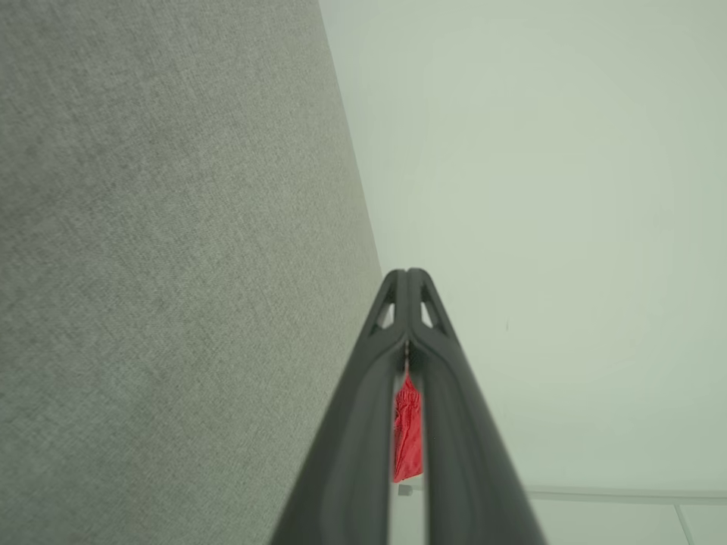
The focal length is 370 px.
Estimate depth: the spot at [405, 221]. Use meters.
0.628 m or so.
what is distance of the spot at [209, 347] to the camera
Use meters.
I'd say 0.199 m.
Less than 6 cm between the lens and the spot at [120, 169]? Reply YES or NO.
NO
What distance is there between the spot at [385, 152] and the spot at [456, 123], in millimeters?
It comes to 115 mm.
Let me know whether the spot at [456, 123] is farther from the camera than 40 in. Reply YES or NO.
NO
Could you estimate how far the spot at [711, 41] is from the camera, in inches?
15.1 in from the camera.
